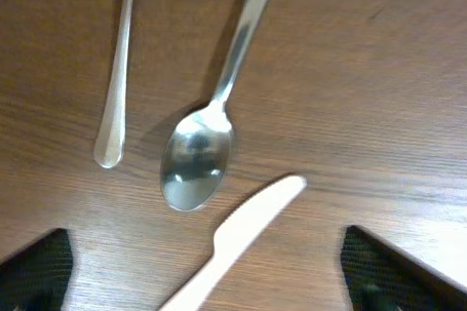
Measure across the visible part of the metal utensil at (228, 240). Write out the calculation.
Real span ≈ 2.5 cm
Edges: (217, 230), (242, 253)
Span in pixels = √((242 − 217)² + (253 − 230)²) = 34 px
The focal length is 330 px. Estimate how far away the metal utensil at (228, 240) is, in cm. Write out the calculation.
Distance = focal length × real span / span in pixels = 330 × 2.5 / 34 = 24.3 cm
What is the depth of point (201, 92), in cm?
20.8
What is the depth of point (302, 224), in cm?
22.8
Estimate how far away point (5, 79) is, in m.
0.22
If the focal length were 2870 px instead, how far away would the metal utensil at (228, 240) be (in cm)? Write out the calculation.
Distance = focal length × real span / span in pixels = 2870 × 2.5 / 34 = 211.0 cm
